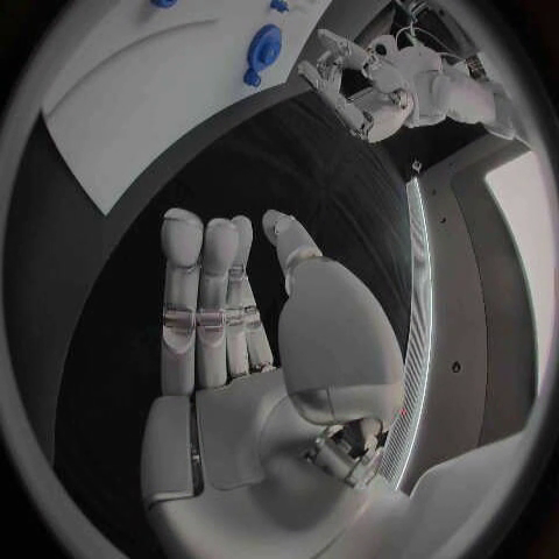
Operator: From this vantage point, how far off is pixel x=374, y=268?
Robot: 1.015 meters
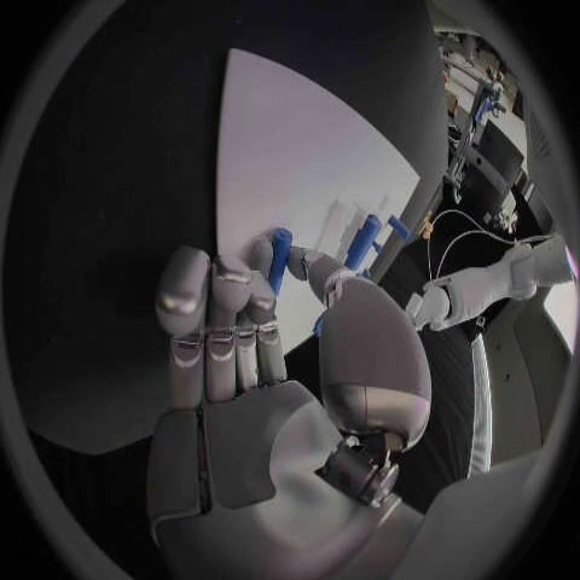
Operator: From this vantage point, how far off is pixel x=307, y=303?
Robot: 0.254 meters
